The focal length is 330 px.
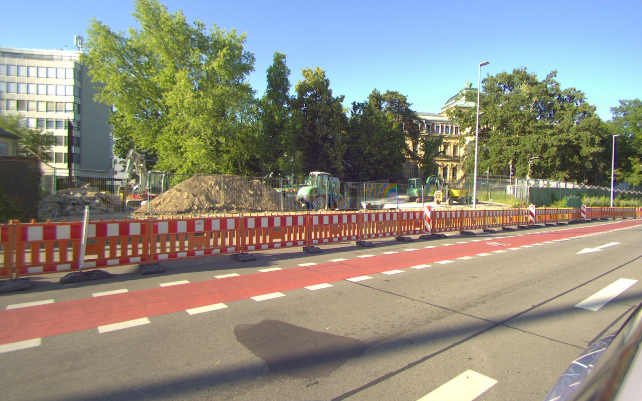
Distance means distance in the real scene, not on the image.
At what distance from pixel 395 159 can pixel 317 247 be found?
37.4 m

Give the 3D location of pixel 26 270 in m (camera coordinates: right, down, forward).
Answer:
(-5.16, 1.26, 5.90)

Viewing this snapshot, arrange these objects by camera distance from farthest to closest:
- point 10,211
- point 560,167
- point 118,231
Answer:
point 560,167
point 10,211
point 118,231

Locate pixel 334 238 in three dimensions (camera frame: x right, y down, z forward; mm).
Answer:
(565, 1264, 10506)

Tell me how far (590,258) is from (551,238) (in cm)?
526

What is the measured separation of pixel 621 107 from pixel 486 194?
55.8 metres

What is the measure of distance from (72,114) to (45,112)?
16.9 ft

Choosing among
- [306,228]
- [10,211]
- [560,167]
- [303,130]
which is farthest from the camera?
[560,167]

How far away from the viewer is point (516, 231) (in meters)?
15.9

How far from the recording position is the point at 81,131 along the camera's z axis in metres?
67.1

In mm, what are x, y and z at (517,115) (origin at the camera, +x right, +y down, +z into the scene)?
(39259, -15295, 64856)

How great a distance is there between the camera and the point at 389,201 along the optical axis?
3714 cm

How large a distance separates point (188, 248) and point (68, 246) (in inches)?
121

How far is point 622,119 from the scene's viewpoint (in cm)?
6528

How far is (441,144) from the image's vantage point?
72148 millimetres

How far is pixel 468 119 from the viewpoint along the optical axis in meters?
65.1

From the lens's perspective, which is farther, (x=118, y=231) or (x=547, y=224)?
(x=547, y=224)

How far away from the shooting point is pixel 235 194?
19.0 metres

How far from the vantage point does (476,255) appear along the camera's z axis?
29.4 feet

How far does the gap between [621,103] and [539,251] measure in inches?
3297

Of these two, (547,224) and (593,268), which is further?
(547,224)

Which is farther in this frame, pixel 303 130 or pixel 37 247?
pixel 303 130

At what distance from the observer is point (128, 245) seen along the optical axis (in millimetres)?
9259
